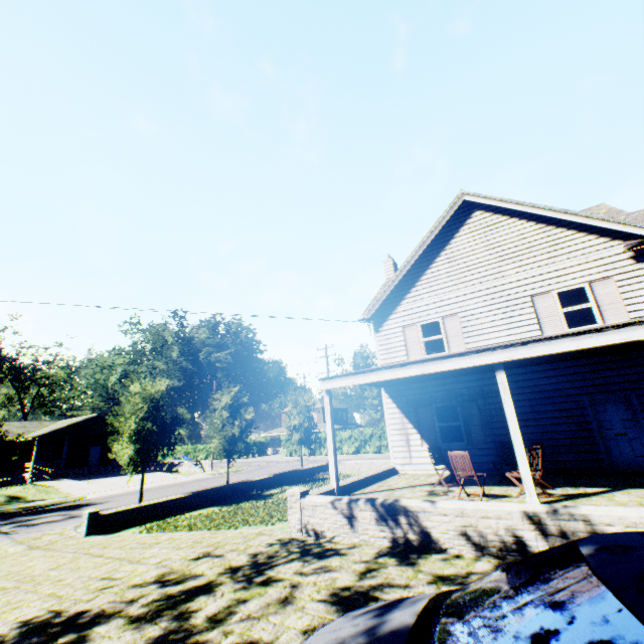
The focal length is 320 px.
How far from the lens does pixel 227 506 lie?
1692 centimetres

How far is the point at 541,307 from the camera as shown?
38.7 feet

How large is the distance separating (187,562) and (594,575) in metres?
7.46

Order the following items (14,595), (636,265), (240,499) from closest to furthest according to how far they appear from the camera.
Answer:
(14,595)
(636,265)
(240,499)

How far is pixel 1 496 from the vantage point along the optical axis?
24828 mm

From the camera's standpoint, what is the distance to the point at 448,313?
13.6 meters

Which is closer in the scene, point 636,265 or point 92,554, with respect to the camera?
point 92,554

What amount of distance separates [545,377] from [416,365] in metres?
5.88

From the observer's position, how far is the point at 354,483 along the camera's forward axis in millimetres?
10477

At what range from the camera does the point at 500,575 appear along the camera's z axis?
86.8 inches

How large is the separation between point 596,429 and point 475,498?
5755 millimetres

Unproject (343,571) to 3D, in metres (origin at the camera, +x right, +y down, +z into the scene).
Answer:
(0.38, 4.38, 5.66)

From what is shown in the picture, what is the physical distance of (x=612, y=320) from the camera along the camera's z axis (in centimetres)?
1062

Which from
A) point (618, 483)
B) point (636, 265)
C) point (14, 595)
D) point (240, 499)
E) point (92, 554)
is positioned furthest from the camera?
point (240, 499)

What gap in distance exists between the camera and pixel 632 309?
10445 mm

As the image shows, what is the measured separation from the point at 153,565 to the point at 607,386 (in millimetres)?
13552

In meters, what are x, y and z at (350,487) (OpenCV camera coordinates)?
(0.91, 5.25, 10.22)

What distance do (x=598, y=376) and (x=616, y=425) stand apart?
1.52 meters

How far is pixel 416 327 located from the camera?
46.7ft

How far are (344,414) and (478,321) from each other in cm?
6078

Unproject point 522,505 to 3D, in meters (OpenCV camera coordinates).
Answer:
(3.58, 3.27, 5.74)

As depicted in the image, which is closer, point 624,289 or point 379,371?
point 379,371

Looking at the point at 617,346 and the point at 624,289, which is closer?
the point at 617,346
